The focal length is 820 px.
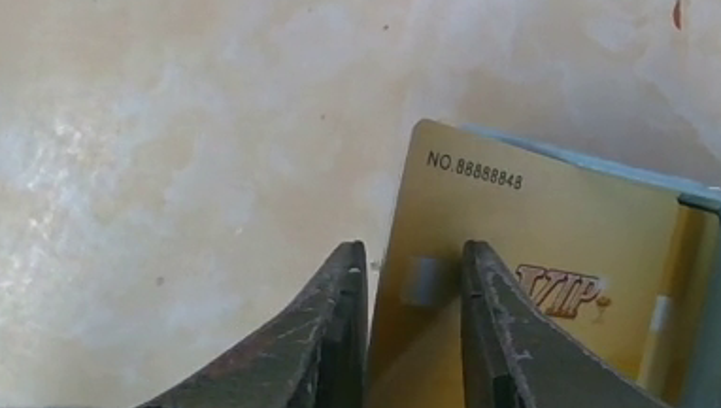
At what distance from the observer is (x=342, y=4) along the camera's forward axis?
23.7cm

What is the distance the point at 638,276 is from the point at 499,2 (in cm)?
9.8

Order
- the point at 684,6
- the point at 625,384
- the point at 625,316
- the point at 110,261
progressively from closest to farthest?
the point at 625,384, the point at 625,316, the point at 684,6, the point at 110,261

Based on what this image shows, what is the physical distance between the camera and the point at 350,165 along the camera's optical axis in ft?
0.78

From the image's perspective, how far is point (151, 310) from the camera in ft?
0.81

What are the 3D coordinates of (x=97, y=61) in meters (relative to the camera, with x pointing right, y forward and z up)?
(-0.077, 0.246, 0.042)

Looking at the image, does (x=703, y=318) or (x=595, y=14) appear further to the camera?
(x=595, y=14)

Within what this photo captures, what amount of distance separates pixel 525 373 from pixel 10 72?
0.21 meters

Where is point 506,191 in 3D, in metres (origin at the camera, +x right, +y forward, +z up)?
(0.026, 0.143, 0.002)

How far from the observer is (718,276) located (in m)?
0.18

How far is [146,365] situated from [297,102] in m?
0.09

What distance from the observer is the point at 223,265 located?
244 mm

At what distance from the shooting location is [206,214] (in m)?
0.24

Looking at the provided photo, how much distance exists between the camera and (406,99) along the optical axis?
0.24 metres

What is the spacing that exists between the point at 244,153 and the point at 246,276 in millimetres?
36

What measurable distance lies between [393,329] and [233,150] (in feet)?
0.40

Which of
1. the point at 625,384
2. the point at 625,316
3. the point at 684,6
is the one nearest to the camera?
the point at 625,384

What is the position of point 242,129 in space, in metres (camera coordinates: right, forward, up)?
(-0.034, 0.242, 0.022)

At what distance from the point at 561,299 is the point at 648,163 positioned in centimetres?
8.9

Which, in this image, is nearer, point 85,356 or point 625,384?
point 625,384

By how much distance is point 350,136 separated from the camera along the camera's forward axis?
0.24 m

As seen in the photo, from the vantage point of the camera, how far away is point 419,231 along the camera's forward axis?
0.13 metres
